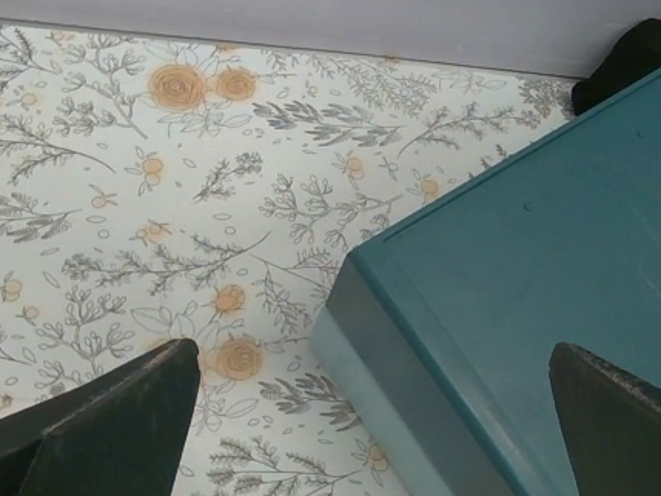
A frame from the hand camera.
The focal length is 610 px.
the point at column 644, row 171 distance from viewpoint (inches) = 11.1
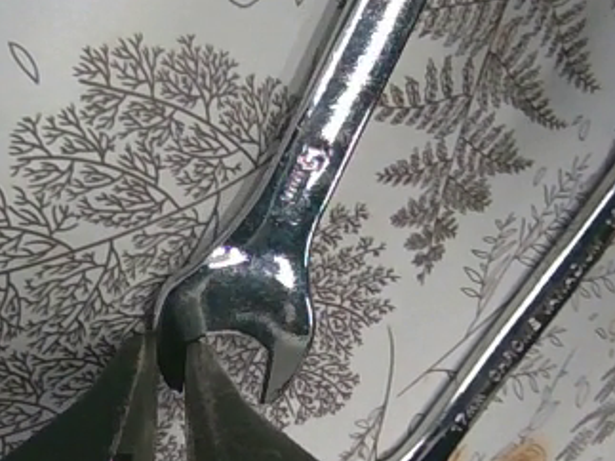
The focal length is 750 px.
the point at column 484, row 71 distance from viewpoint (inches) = 6.9
